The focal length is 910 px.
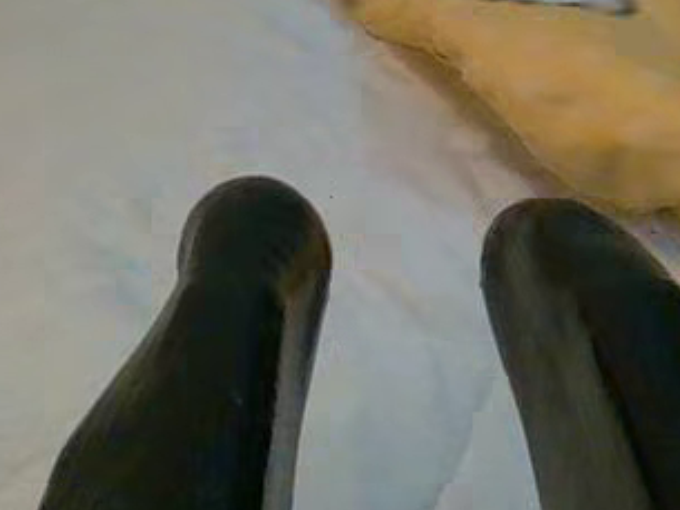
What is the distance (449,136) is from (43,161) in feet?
0.722

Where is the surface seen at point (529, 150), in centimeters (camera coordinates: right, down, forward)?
(8.3, -4.6, 39.3)

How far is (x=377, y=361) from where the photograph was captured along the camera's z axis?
0.357 m

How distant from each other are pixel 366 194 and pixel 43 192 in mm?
171

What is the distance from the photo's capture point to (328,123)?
0.475m

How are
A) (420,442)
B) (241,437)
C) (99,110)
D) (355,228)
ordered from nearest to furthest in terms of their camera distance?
(241,437)
(420,442)
(355,228)
(99,110)

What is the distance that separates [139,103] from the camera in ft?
1.712

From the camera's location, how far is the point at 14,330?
1.281 feet

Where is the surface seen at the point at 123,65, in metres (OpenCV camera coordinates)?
(-0.137, -0.119, 0.562)

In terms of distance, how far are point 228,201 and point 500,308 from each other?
3.5cm

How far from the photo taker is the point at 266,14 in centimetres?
58.6

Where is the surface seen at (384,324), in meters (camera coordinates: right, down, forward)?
(0.018, 0.027, 0.369)

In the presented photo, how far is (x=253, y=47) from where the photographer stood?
0.553 m

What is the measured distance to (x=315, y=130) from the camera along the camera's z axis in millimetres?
473

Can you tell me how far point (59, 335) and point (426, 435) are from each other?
0.525ft

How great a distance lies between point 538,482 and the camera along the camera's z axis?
96 millimetres

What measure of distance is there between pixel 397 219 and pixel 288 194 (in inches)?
12.12

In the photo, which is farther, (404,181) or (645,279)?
(404,181)

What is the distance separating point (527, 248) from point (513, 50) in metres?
0.328

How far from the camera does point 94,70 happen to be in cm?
56.3

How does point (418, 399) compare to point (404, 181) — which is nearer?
point (418, 399)

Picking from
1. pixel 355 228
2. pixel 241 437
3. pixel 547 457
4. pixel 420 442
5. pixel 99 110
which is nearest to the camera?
pixel 241 437
